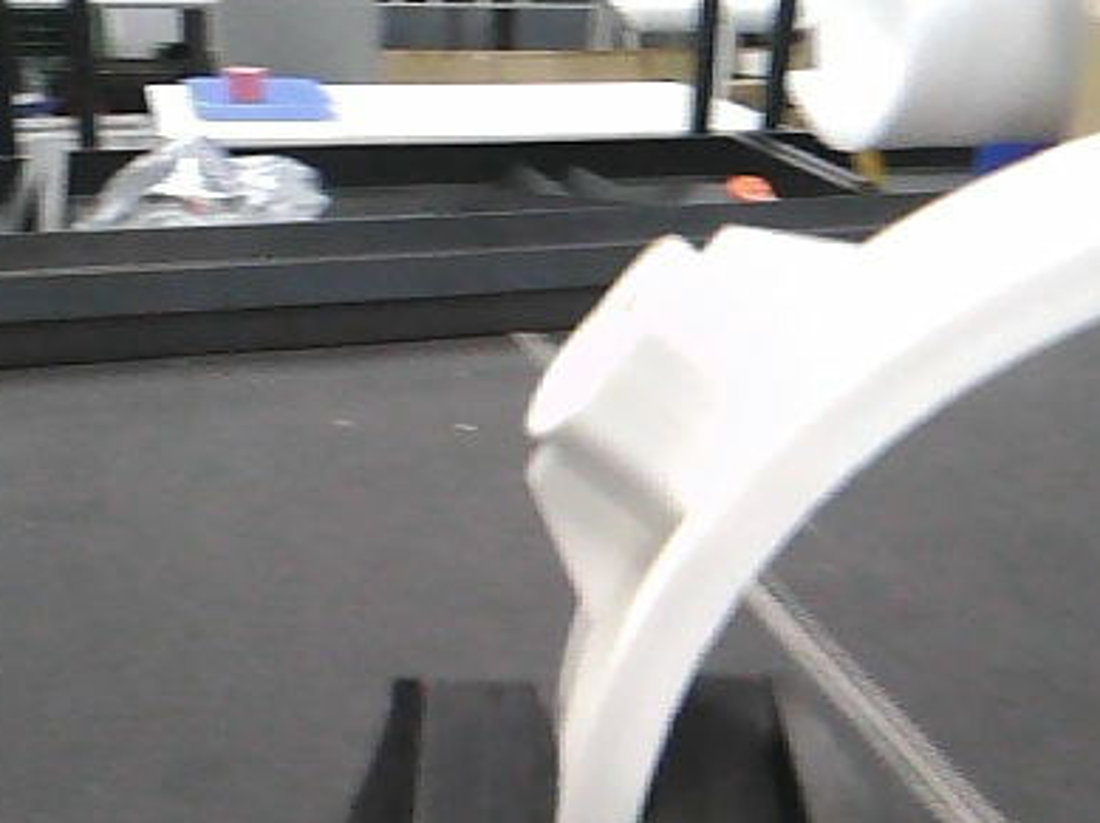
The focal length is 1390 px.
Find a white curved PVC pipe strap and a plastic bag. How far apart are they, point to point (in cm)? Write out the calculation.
White curved PVC pipe strap: pixel (945, 43), depth ≈ 190.6 cm
Plastic bag: pixel (179, 185), depth ≈ 188.0 cm
Offset across the image ≈ 105.3 cm
Depth offset = 190.6 - 188.0 = 2.6 cm
Distance = √(offset across the image² + depth offset²) = √(105.3² + 2.6²) = 105.3 cm
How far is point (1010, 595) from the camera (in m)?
0.86
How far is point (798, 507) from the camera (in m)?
0.11
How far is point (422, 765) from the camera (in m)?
0.10
